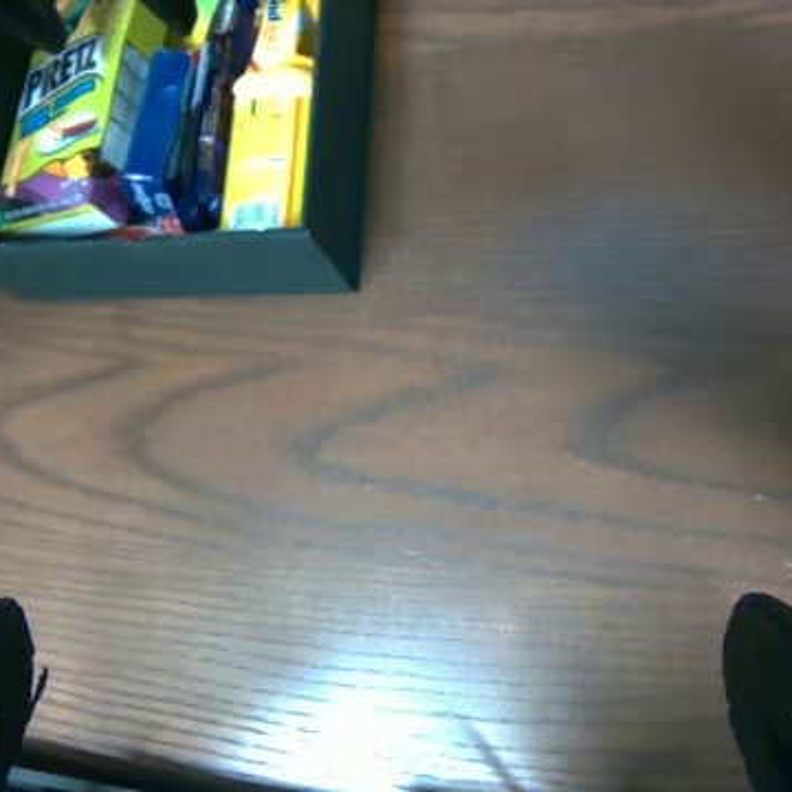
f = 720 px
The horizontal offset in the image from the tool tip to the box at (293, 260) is 4 centimetres to the left.
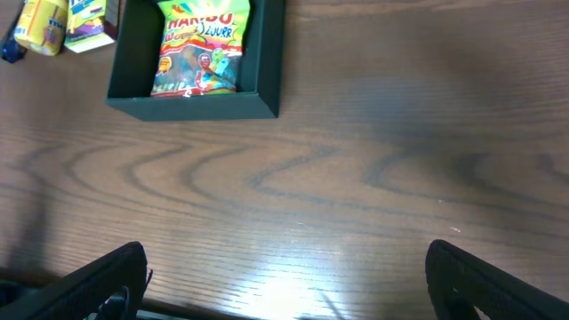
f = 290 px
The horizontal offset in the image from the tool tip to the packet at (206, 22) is 11 centimetres to the left.
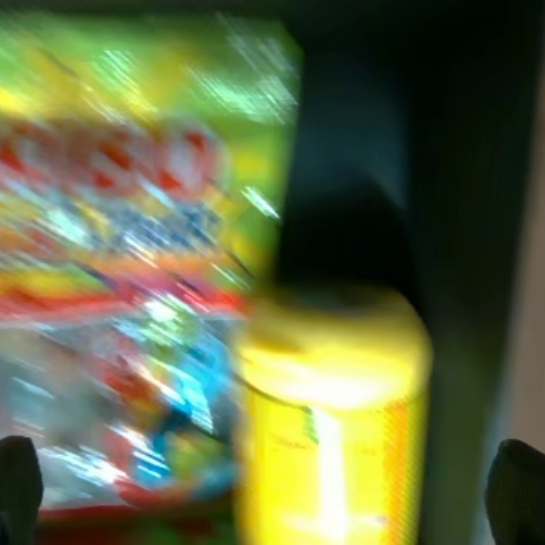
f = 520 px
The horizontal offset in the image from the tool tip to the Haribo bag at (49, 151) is 6 centimetres to the left.
